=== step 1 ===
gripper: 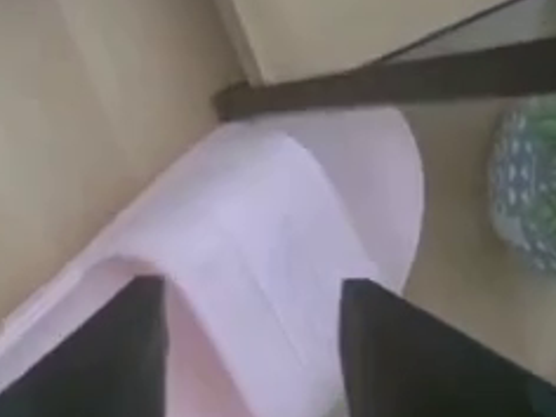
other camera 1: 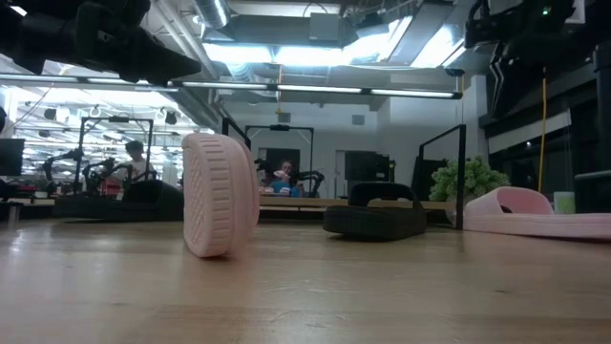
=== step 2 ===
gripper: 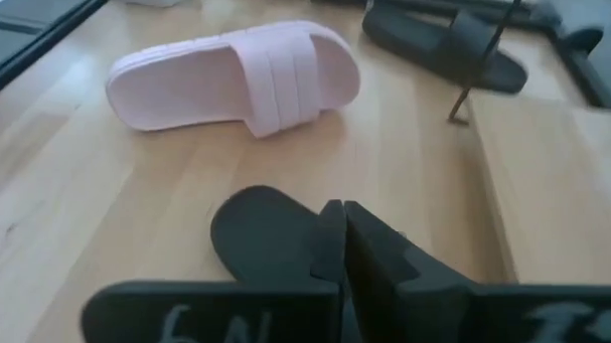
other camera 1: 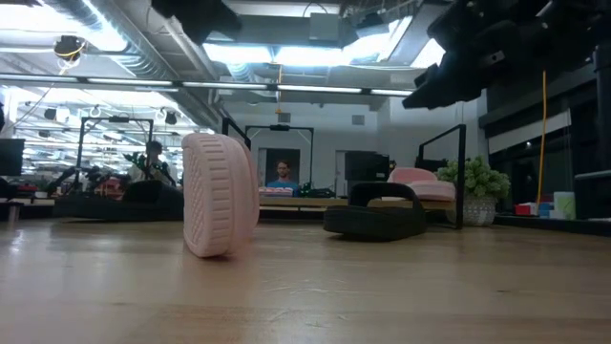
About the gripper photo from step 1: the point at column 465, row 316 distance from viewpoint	33.6 centimeters.
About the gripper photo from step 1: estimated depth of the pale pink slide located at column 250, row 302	23.0 centimeters.
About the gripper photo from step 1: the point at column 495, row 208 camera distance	32.7 centimeters.
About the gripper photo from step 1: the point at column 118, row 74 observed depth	27.1 centimeters.
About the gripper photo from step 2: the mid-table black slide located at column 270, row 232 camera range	25.0 centimeters.
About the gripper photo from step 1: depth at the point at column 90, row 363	7.4 centimeters.
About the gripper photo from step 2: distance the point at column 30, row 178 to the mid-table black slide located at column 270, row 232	22.5 centimeters.
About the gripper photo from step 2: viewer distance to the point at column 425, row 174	33.8 centimeters.
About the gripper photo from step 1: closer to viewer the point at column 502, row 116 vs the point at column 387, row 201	The point at column 387, row 201.
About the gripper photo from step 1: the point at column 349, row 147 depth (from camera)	27.5 centimeters.
